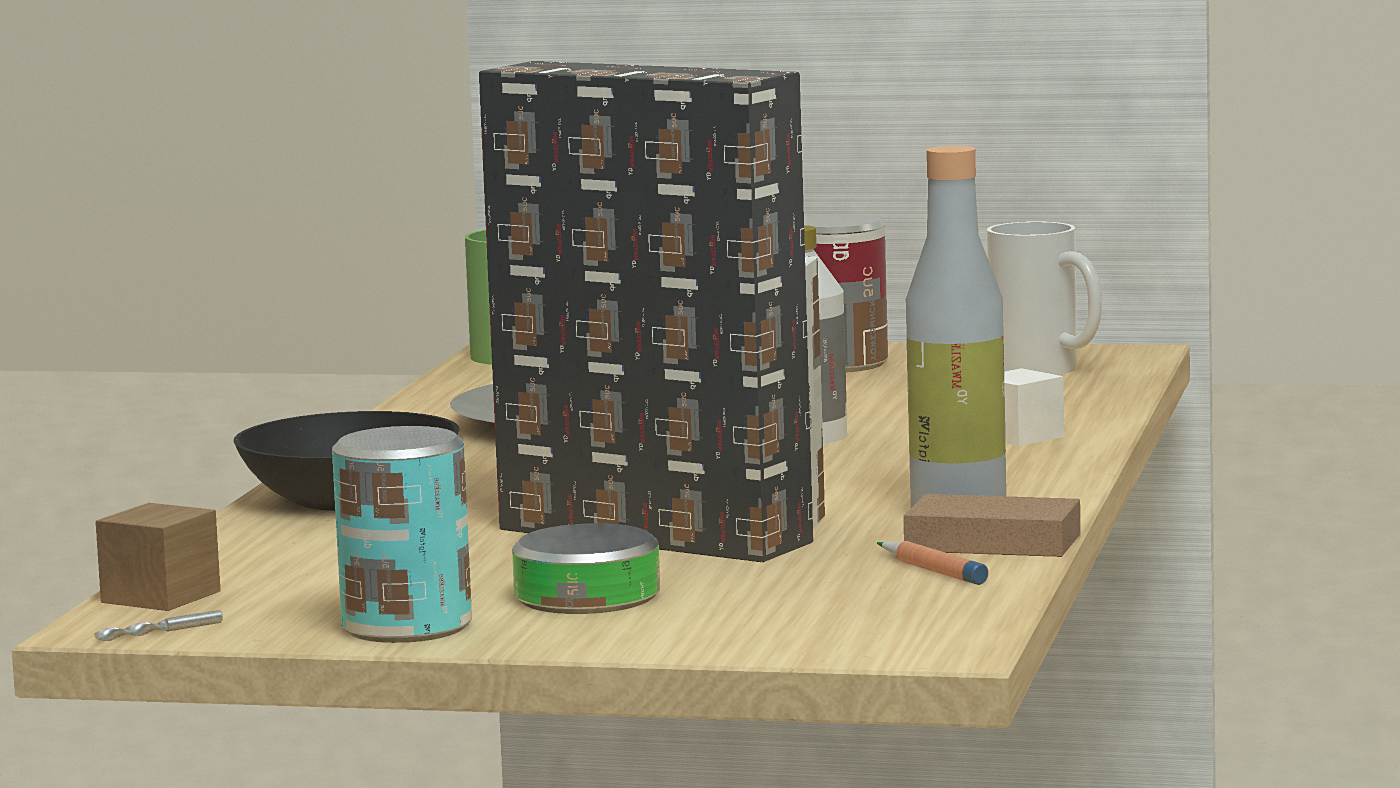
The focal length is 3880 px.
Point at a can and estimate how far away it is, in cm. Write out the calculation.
Location: (402, 533)
Edge pixels: (396, 426), (408, 641)
Span in pixels = sqrt((408 - 396)^2 + (641 - 426)^2) = 215 px
Real span: about 12.2 cm
Depth = focal length * real span / span in pixels = 3880 * 12.2 / 215 = 220.2 cm
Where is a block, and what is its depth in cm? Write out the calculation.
Location: (1033, 406)
Edge pixels: (1033, 371), (1035, 442)
Span in pixels = sqrt((1035 - 1033)^2 + (442 - 371)^2) = 71 px
Real span: about 4.8 cm
Depth = focal length * real span / span in pixels = 3880 * 4.8 / 71 = 262.3 cm
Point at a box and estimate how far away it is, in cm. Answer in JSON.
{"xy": [649, 302], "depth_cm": 233.2}
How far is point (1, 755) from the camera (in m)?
4.969
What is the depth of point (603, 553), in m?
2.211
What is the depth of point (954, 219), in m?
2.373
